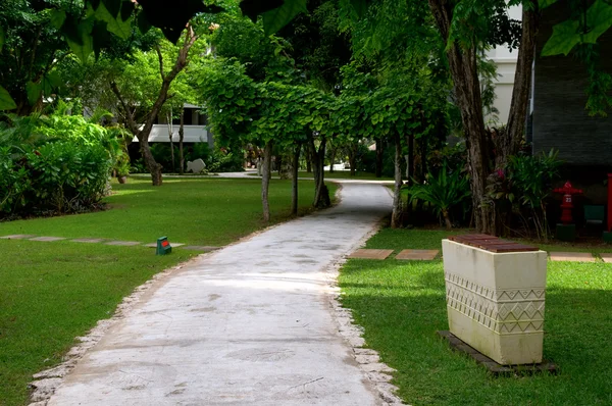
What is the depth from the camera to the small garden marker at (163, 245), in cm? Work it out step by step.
Edges: (163, 236), (163, 255)
True size across the view ~ 31.6 cm
Size in the image = 255 - 236 = 19 px
Focal length ~ 800 px
Distance from the camera = focal length * true size / size in the image = 800 * 31.6 / 19 = 1330.5 cm
